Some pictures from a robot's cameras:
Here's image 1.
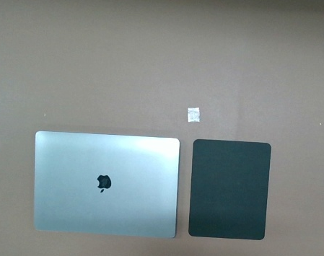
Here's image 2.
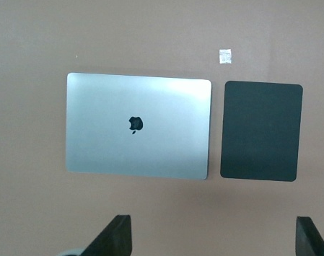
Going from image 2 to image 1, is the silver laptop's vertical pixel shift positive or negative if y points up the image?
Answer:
negative
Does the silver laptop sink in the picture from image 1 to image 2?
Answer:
no
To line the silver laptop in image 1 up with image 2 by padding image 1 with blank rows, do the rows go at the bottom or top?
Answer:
bottom
